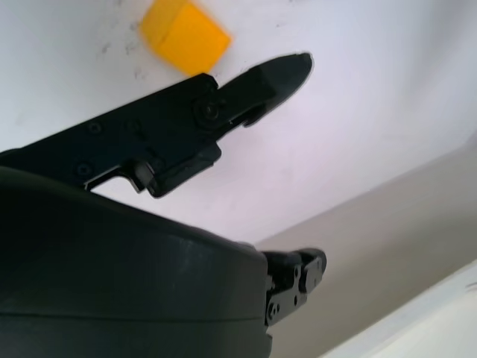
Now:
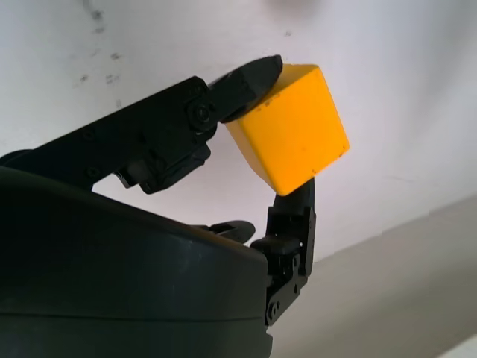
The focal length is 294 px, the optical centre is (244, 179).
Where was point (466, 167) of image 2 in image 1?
[453, 124]
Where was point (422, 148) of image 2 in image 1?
[413, 106]
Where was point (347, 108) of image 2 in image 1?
[346, 69]
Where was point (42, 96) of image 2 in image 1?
[69, 65]
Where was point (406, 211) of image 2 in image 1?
[396, 167]
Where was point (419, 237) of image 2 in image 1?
[408, 191]
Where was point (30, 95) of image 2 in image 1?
[58, 64]
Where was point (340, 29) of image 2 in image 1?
out of view
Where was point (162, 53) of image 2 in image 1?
hidden
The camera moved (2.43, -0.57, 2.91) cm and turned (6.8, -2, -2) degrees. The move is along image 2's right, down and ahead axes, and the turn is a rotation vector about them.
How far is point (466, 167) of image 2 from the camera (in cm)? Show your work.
Match in image 1: (453, 124)
Lens distortion: small
Corrected for the turn = (453, 124) rotated by (-6.8, 2, 2) degrees = (467, 166)
Shift in x = 467 - 466 = 1 px, too small to triangulate
Depth ≈ 65.2 cm
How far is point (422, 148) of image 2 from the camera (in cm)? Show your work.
Match in image 1: (413, 106)
Lens distortion: small
Corrected for the turn = (413, 106) rotated by (-6.8, 2, 2) degrees = (425, 147)
Shift in x = 425 - 422 = 3 px, too small to triangulate
Depth ≈ 52.4 cm
